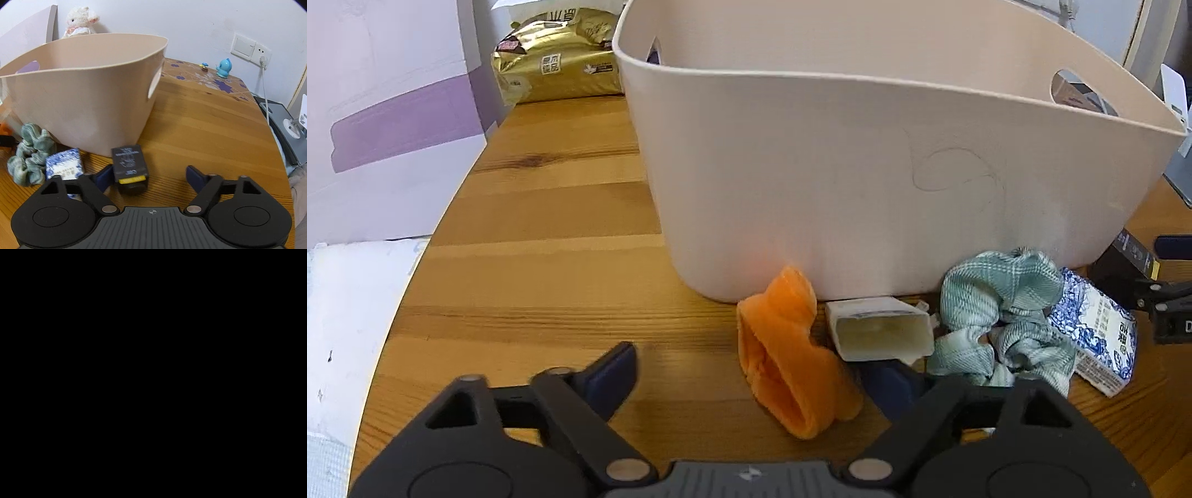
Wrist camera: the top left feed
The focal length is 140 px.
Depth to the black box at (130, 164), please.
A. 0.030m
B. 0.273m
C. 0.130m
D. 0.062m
C.
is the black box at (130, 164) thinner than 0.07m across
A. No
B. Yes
B.
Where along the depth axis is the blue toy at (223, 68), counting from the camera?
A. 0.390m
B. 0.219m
A.
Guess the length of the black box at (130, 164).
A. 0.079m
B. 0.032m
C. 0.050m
C.
